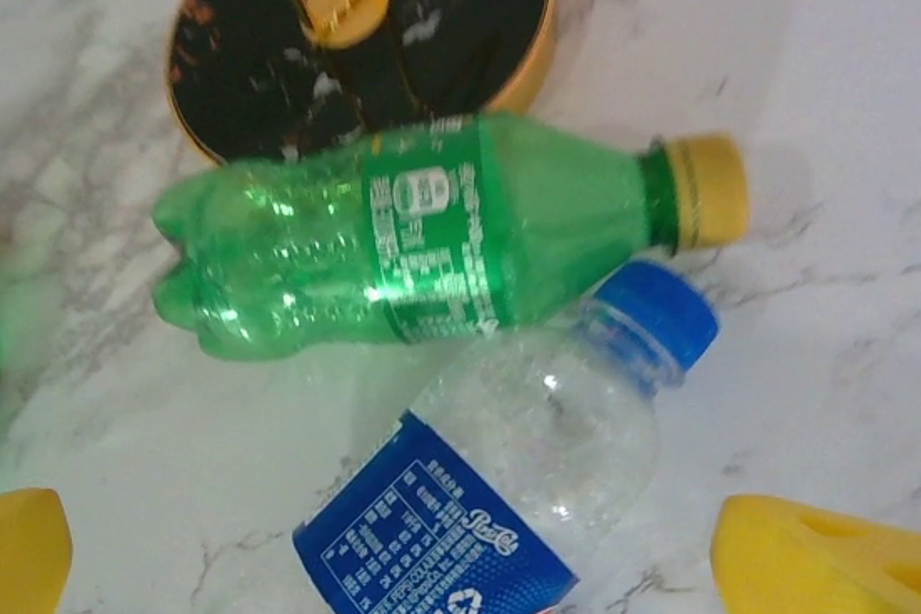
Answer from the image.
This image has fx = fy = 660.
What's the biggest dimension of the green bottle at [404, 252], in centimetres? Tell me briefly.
Roughly 15.2 cm at its longest.

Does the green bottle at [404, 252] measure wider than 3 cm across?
Yep

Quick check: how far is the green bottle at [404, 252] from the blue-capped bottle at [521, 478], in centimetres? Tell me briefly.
~5.9 cm

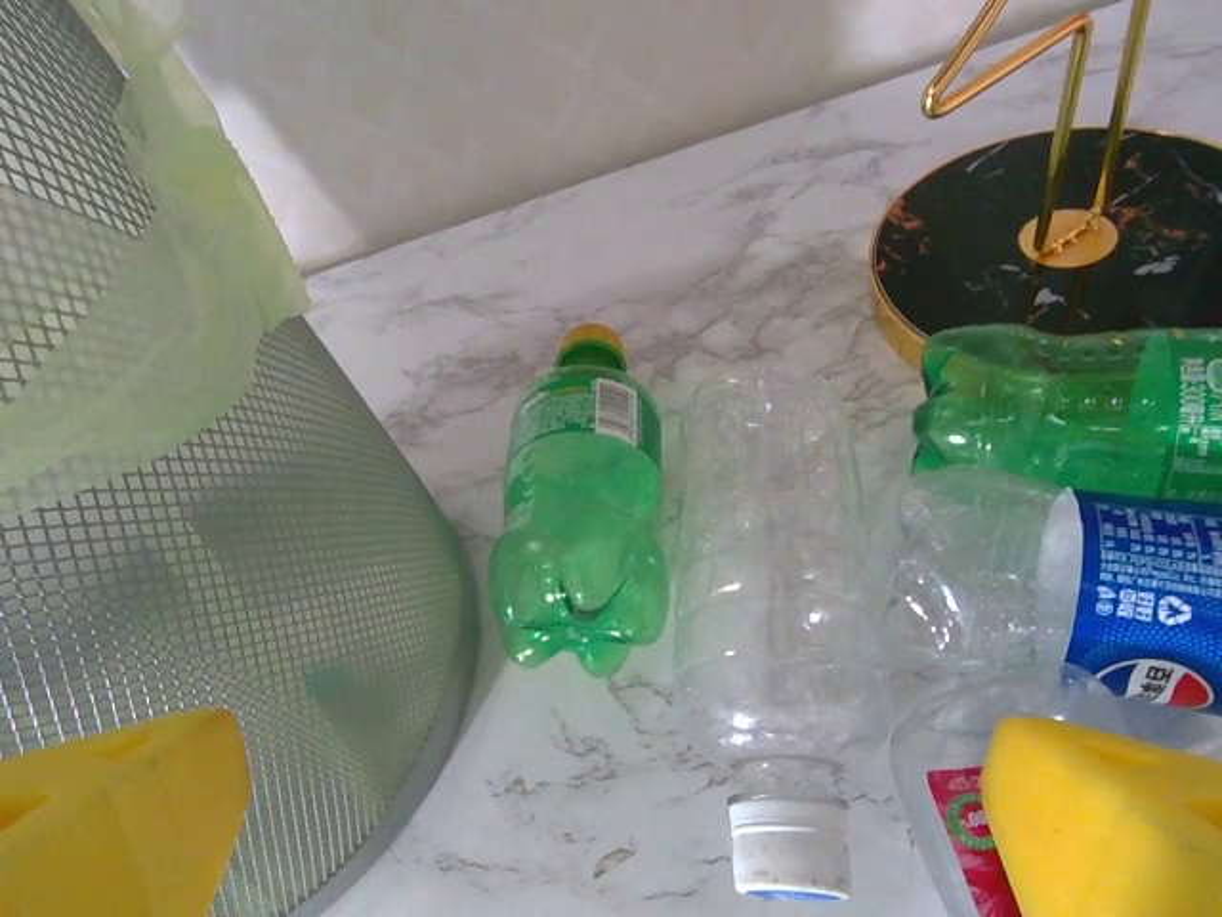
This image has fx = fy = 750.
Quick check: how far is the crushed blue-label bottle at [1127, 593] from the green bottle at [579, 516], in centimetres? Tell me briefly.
~15.8 cm

